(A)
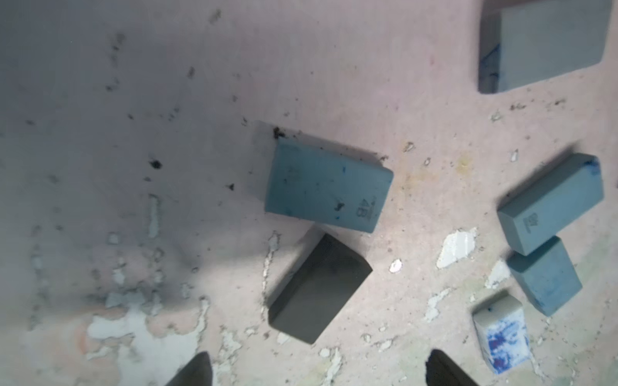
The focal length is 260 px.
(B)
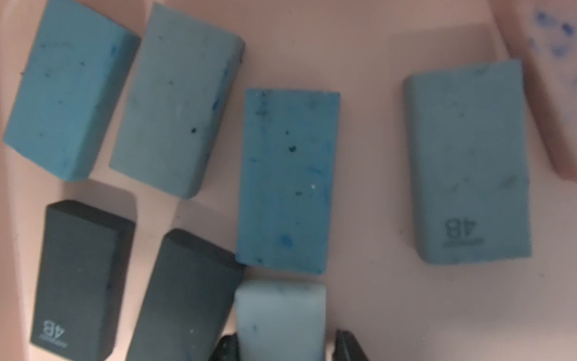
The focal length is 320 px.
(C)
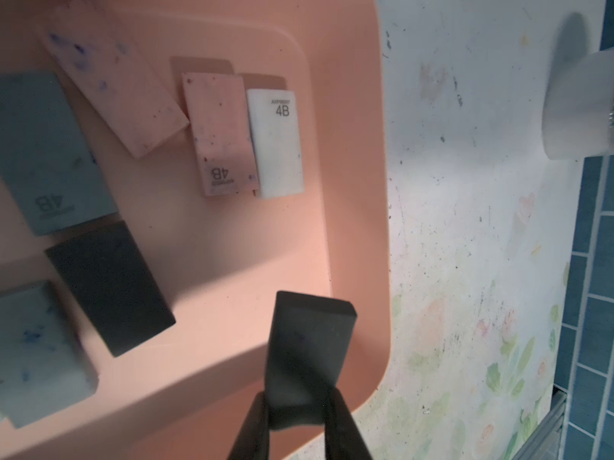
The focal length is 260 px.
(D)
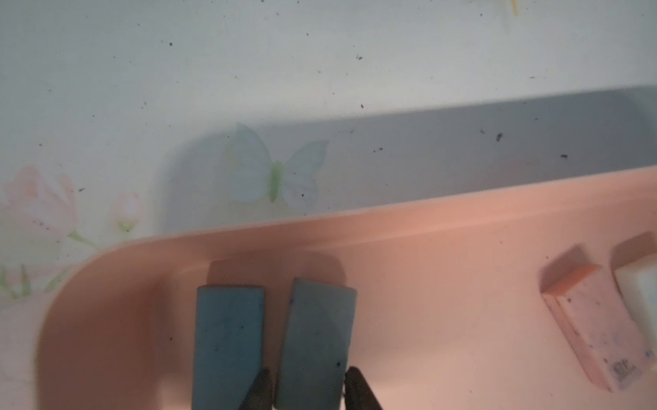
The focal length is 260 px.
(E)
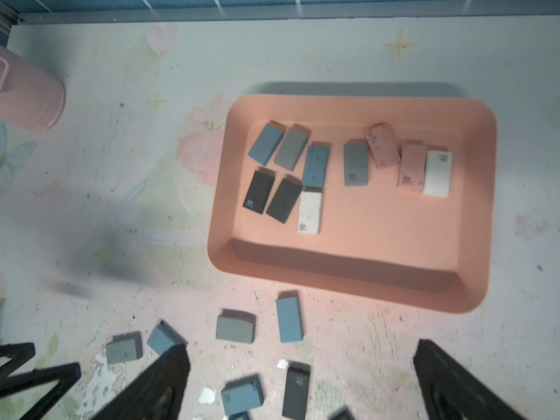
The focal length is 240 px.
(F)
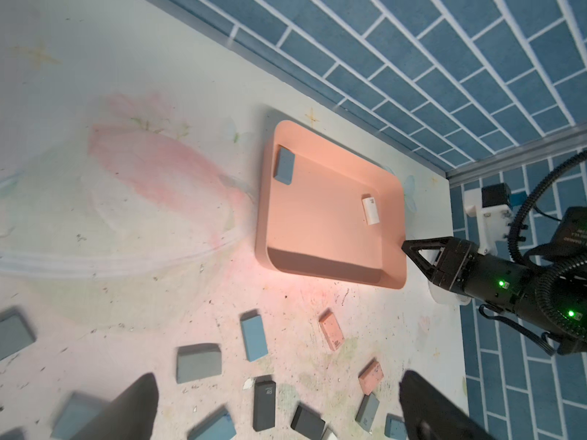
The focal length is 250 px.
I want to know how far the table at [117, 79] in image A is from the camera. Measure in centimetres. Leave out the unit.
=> 7.9
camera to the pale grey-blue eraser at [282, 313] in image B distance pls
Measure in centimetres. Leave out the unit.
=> 9.2
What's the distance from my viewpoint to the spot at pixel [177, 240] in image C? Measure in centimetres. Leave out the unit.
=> 10.9
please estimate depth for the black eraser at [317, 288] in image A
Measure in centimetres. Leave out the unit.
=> 10.4
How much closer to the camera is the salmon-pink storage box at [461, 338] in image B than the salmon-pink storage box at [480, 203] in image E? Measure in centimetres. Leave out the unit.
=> 11.6
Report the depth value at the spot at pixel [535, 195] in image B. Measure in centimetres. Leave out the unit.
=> 9.2
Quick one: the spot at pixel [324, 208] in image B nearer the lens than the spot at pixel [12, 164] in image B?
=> yes
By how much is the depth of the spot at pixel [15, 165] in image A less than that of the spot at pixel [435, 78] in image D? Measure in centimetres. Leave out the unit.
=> 4.7
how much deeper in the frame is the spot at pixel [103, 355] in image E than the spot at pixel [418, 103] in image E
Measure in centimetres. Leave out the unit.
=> 8.8
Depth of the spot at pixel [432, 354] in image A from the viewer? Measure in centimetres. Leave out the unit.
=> 8.5
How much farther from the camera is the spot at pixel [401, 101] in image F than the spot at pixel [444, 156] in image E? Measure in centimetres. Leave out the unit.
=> 24.4
